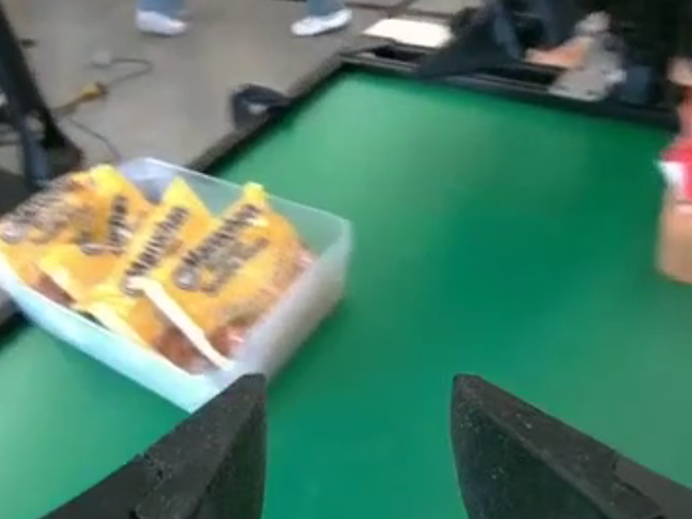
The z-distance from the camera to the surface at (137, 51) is 363.3 cm.
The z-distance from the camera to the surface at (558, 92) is 72.7 cm.
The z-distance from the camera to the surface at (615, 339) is 47.6 cm.
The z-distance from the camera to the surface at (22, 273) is 48.6 cm.
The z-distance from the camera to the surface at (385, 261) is 56.6 cm.
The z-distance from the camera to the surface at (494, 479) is 8.6 cm.
